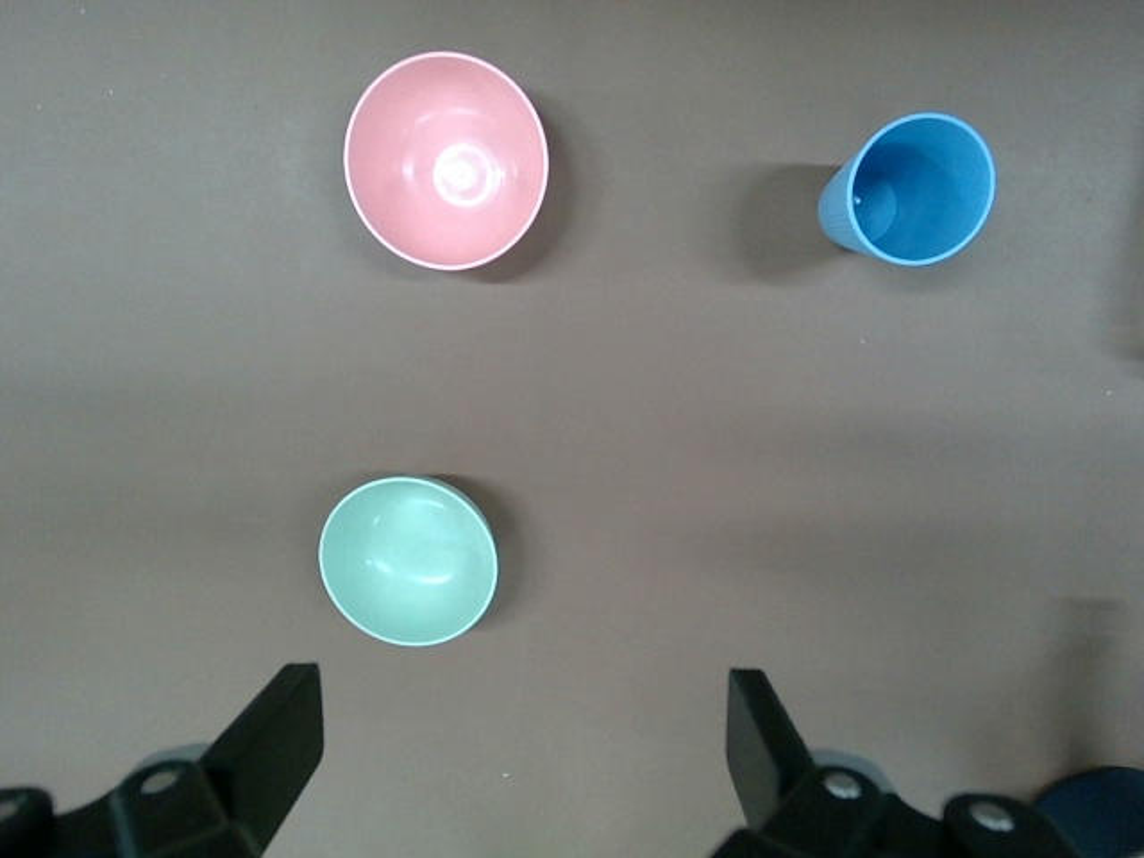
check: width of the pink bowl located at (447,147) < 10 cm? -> Nope
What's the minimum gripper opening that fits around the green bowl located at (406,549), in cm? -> The physical width of the green bowl located at (406,549) comes out to 13.4 cm.
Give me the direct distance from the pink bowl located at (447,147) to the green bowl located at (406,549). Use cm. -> The Euclidean distance from the pink bowl located at (447,147) to the green bowl located at (406,549) measures 31.0 cm.
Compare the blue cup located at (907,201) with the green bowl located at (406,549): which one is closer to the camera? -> Of the two, the blue cup located at (907,201) and the green bowl located at (406,549), the one nearest the camera is the blue cup.
